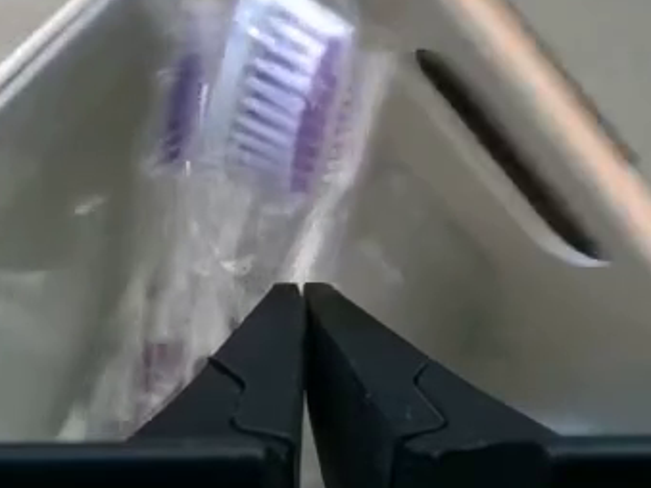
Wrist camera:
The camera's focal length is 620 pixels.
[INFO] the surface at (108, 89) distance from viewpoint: 14.9 cm.
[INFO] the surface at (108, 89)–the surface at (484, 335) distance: 12.4 cm.
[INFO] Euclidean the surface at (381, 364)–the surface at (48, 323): 11.8 cm.
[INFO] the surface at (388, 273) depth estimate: 18.1 cm.
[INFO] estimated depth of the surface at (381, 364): 7.6 cm.
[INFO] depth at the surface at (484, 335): 18.6 cm.
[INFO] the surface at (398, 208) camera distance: 17.6 cm.
